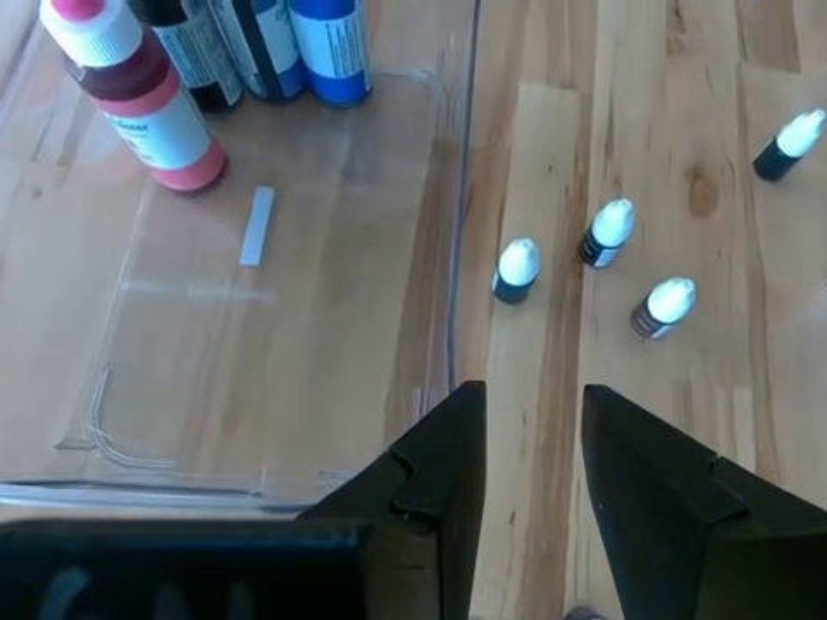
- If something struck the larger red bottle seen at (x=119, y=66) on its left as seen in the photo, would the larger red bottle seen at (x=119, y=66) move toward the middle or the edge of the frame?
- The middle.
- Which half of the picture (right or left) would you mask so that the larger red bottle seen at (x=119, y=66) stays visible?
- Right.
